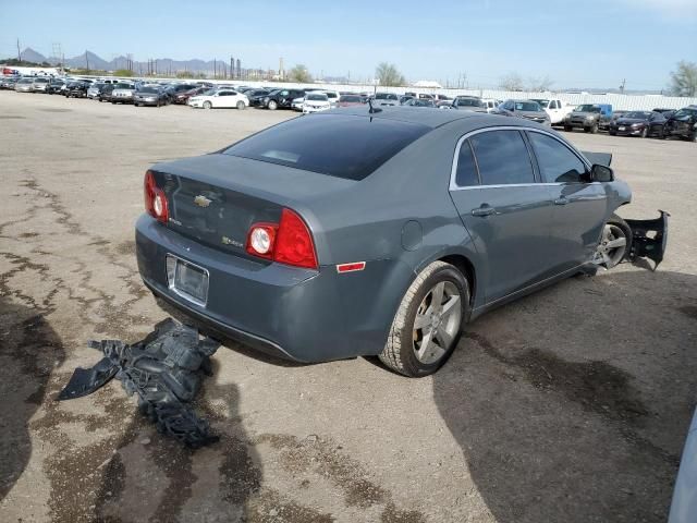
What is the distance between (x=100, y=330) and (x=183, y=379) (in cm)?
113

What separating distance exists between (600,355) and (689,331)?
3.36 ft

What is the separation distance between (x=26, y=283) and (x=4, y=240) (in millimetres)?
1627

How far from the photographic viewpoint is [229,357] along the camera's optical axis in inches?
143

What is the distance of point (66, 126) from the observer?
63.2 feet

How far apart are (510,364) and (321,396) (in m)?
1.33

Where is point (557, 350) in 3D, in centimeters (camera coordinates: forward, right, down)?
(398, 149, 63)

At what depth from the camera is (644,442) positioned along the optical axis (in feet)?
9.66

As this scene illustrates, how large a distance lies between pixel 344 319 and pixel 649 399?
199cm

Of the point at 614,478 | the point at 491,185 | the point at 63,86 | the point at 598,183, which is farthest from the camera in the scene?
the point at 63,86

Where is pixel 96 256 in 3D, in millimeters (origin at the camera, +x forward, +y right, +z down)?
(5500, -2491, -48)

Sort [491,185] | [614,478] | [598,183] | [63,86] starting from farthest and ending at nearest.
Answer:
[63,86]
[598,183]
[491,185]
[614,478]

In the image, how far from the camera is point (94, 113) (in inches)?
1046

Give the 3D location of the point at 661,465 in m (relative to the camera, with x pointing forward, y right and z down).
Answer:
(2.76, 1.55, 1.01)

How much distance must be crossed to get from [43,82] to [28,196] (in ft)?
155

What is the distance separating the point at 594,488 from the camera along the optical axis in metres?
2.58

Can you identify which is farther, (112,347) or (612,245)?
(612,245)

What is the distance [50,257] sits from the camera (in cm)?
540

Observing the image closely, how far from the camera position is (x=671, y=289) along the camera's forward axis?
535 centimetres

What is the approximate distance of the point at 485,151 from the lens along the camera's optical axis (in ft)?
12.4

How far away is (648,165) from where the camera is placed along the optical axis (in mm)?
16016

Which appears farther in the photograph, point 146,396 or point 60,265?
point 60,265

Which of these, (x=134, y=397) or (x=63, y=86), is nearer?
(x=134, y=397)
